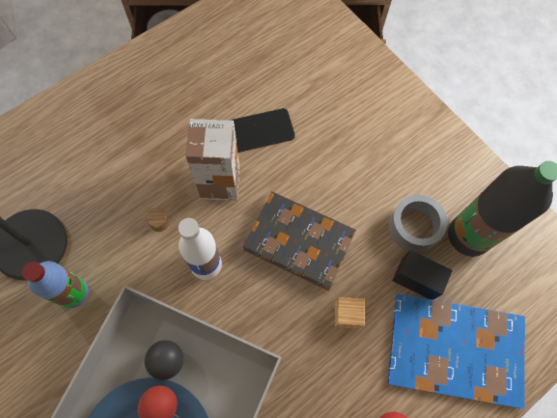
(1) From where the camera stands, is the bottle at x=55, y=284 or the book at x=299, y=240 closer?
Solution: The bottle.
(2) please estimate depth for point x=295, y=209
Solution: Approximately 99.6 cm.
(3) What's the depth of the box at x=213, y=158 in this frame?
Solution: Approximately 85.5 cm.
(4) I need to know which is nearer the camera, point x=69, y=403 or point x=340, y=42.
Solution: Point x=69, y=403.
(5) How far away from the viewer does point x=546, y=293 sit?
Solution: Approximately 98.0 cm.
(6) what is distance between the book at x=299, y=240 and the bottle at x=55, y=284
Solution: Approximately 43.1 cm.
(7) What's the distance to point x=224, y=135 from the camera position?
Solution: Approximately 86.5 cm.
